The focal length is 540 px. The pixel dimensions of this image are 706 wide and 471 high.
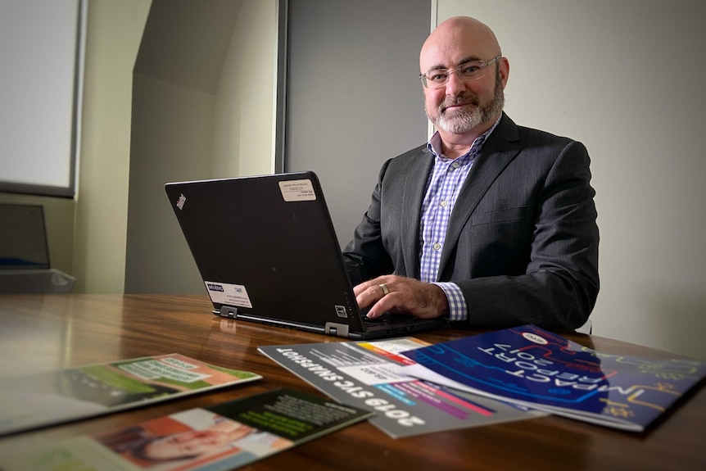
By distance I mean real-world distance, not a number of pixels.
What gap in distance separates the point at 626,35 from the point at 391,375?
212 cm

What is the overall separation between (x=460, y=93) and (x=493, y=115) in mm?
130

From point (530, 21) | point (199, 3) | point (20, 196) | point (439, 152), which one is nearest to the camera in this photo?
point (20, 196)

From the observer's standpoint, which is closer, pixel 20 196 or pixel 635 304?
pixel 20 196

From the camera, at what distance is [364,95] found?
3066mm

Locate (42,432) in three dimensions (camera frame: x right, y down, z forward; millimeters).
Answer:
(-219, 139, 384)

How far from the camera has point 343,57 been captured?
317cm

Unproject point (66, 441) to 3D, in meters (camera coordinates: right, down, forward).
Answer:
(-0.20, 0.14, 0.37)

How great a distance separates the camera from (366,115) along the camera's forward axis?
3.06 metres

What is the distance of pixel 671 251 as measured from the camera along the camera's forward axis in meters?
2.05

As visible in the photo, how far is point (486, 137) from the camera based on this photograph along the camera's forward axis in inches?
66.9

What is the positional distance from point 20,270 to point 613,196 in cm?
210

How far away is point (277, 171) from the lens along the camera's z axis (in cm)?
334

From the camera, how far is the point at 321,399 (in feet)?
1.64

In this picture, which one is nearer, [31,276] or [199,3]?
[31,276]

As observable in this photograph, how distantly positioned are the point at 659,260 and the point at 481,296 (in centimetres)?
137

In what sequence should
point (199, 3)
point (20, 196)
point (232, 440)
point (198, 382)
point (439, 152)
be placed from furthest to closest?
point (199, 3) > point (439, 152) > point (20, 196) > point (198, 382) > point (232, 440)

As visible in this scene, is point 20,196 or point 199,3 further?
point 199,3

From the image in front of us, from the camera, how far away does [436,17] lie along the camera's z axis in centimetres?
271

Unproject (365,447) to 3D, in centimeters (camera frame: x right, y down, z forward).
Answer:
(1, 16, 40)

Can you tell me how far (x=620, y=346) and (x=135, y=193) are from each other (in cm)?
272

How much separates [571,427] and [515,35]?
2.30m

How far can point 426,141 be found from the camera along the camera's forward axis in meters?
2.74
